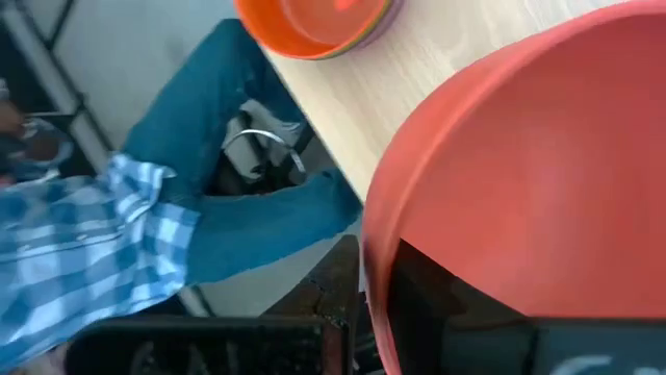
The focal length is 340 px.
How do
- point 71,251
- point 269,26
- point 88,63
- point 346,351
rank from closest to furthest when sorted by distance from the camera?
point 346,351, point 269,26, point 71,251, point 88,63

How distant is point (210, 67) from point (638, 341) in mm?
791

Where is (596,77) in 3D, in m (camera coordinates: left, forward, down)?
(-0.091, 0.115, -0.039)

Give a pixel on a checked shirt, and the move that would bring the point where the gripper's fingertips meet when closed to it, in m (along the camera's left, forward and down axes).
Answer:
(125, 229), offset (0.421, 0.552, 0.061)

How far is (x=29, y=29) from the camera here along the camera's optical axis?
1.880 m

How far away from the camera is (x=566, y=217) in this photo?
0.145 m

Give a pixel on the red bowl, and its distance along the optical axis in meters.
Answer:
(520,177), 0.143 meters

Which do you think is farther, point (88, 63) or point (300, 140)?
point (88, 63)

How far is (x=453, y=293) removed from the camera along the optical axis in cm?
6.7

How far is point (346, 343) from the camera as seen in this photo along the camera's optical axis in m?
0.061

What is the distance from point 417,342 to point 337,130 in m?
0.225

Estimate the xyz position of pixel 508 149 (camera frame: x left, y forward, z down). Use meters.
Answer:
(-0.071, 0.136, -0.016)

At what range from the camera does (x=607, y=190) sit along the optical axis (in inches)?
5.43

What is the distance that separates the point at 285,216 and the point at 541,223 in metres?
0.551

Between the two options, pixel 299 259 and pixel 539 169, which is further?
pixel 299 259

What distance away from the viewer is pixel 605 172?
0.136 meters

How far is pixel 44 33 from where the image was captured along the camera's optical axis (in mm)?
1877

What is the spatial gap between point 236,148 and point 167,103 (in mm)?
631

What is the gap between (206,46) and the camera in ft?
2.350
